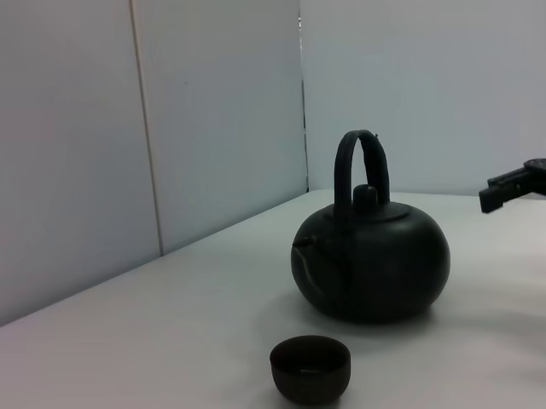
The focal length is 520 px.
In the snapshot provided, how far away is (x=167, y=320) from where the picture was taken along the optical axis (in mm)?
467

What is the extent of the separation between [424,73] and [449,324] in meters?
0.516

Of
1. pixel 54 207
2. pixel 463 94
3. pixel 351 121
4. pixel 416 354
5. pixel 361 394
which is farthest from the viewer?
pixel 351 121

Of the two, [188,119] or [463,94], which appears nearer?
[188,119]

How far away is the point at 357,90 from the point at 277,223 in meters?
0.290

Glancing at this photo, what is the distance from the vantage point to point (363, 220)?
41.1 centimetres

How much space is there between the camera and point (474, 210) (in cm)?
75.2

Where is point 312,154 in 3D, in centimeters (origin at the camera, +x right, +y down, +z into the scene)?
(8.4, -9.7, 96.2)

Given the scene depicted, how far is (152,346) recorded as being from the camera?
0.424 m

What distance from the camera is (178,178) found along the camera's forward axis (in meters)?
0.673

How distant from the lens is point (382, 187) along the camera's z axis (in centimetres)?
46.1

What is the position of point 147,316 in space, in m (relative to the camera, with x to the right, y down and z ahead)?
(-0.111, 0.102, 0.481)

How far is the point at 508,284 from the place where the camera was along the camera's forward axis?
0.488m

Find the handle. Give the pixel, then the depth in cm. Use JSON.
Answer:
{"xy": [344, 173], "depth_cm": 40.1}

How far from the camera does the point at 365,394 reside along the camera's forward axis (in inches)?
13.23

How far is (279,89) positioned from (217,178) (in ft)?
0.721

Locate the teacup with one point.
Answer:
(310, 367)

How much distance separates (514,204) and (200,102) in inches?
18.60

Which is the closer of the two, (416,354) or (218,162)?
(416,354)

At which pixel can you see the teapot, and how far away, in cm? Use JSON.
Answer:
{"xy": [375, 261], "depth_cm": 39.4}
